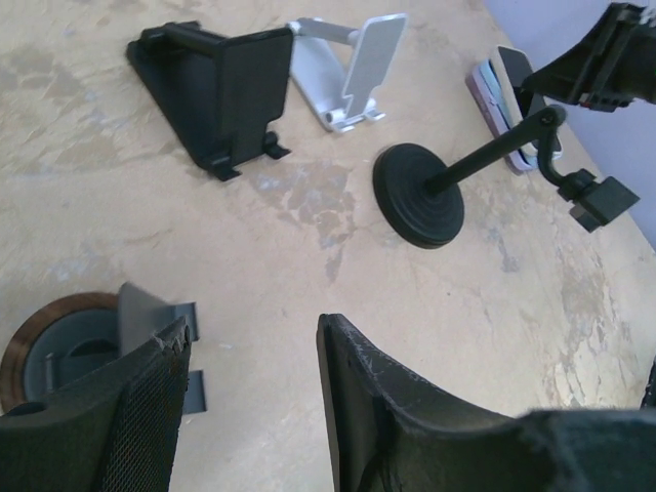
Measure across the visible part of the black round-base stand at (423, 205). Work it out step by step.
Physical span ≈ 10.8 cm
Edge pixels: (391, 148), (445, 244)
Span in pixels = √((445 - 391)² + (244 - 148)²) = 110 px
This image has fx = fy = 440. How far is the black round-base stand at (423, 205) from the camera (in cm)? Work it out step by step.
Depth = focal length × physical span / span in pixels = 440 × 10.8 / 110 = 43.2 cm
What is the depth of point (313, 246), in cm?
36.6
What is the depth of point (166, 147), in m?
0.329
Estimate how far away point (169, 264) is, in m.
0.300
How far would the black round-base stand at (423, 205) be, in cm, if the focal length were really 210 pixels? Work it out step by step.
Depth = focal length × physical span / span in pixels = 210 × 10.8 / 110 = 20.6 cm
